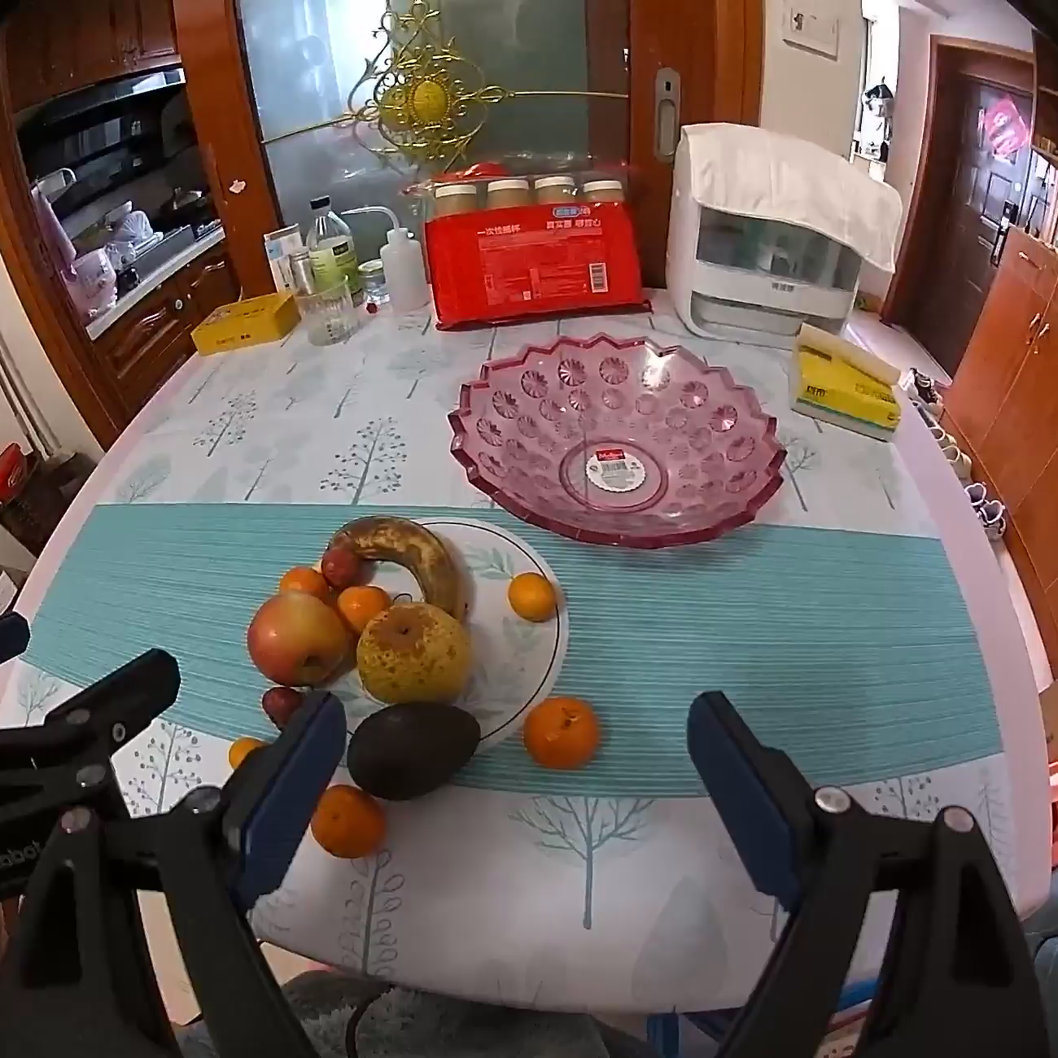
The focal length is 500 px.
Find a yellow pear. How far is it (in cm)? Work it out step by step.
Location: (413, 655)
Edges: (356, 653), (471, 651)
Span in the image = sqrt((471 - 356)^2 + (653 - 651)^2) = 115 px
Physical span: about 7.1 cm
Depth = focal length * physical span / span in the image = 500 * 7.1 / 115 = 30.9 cm
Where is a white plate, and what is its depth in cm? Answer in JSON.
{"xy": [516, 655], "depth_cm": 34.4}
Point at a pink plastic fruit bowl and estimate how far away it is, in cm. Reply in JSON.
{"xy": [602, 439], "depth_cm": 47.0}
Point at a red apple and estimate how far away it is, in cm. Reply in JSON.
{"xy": [299, 640], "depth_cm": 29.4}
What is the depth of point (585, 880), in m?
0.250
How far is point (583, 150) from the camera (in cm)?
57.4
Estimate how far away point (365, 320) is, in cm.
67.5
